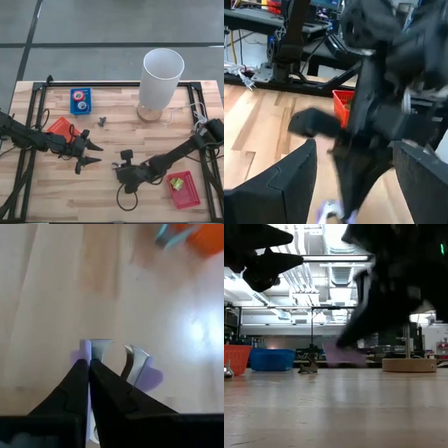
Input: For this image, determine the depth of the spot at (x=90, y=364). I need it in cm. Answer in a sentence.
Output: The distance between the lens and the spot at (x=90, y=364) is 10.4 cm.
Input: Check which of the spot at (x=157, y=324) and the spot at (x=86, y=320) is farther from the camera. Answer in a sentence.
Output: Out of the spot at (x=157, y=324) and the spot at (x=86, y=320), the one further from the camera is the spot at (x=157, y=324).
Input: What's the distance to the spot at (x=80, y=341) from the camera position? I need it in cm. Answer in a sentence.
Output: The range from the camera to the spot at (x=80, y=341) is 16.5 cm.
